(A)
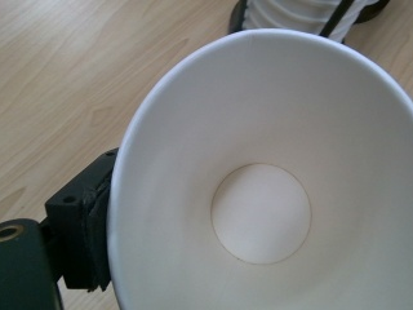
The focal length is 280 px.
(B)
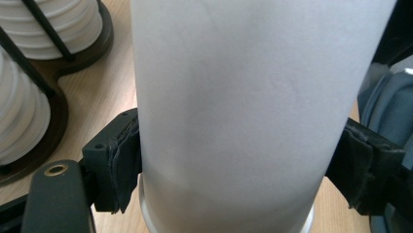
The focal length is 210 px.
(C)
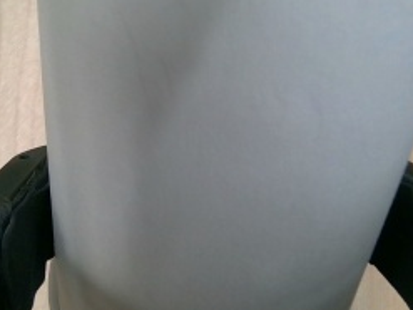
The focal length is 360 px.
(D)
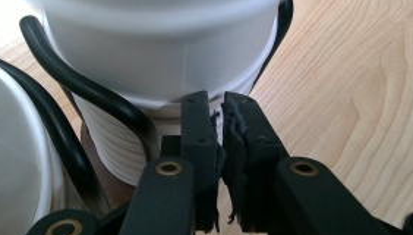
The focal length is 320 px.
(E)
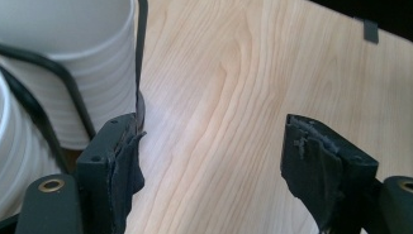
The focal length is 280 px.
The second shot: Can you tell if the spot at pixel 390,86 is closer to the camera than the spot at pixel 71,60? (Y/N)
N
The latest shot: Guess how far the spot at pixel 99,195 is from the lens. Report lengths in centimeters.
Roughly 6.9 cm
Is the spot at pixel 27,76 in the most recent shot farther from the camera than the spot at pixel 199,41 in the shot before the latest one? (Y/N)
Y
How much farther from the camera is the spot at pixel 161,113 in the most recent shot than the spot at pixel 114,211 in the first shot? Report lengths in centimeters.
21.1 cm
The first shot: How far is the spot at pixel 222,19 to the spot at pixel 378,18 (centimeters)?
Roughly 16.2 cm
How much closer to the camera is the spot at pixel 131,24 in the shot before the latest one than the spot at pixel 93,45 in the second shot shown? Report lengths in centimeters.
12.1 cm
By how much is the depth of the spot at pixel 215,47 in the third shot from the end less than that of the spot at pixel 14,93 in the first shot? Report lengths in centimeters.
19.5 cm
